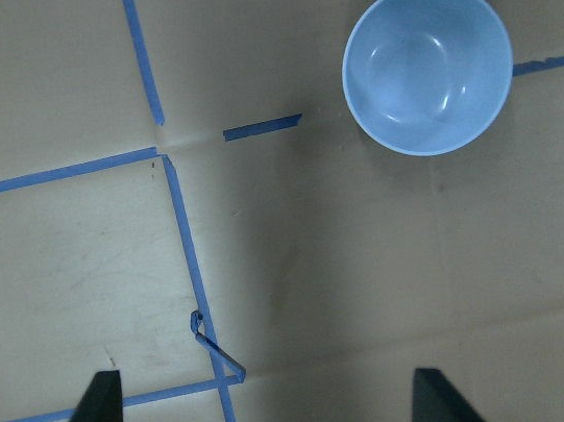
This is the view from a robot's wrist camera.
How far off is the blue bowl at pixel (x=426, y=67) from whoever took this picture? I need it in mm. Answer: About 426 mm
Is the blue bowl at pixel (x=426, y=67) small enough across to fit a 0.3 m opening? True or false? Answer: True
